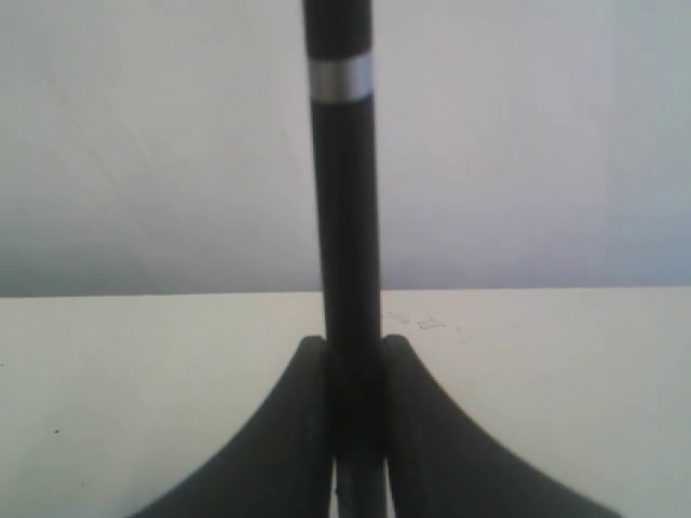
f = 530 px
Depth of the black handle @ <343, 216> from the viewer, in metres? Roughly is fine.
I'd estimate 0.08 m.
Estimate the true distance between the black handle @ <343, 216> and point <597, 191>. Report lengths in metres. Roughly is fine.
That's roughly 0.41 m.
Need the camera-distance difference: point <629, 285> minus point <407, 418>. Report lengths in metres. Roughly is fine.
The gap is 0.41 m.
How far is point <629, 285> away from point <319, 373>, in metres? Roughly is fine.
It comes to 0.48 m.
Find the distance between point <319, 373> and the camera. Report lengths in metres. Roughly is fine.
About 0.10 m.
